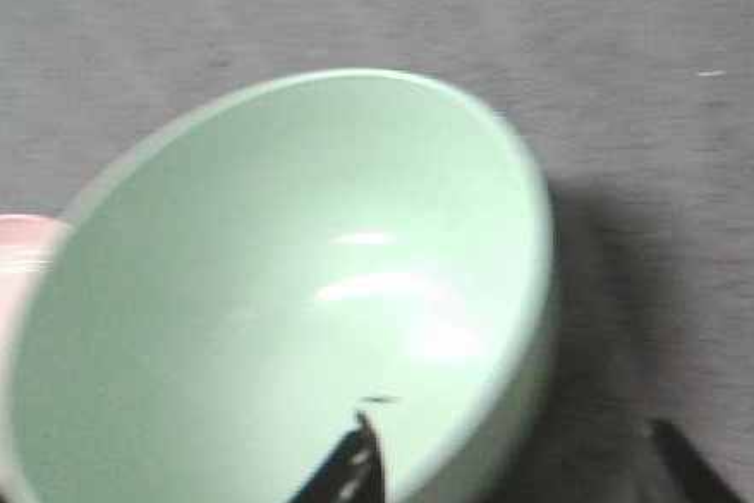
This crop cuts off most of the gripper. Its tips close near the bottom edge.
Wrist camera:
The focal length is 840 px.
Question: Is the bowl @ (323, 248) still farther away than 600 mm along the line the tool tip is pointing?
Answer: no

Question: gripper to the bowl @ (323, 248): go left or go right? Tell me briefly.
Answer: Left!

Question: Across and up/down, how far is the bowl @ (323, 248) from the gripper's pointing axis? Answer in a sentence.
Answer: Shift 74 mm left and 55 mm down.

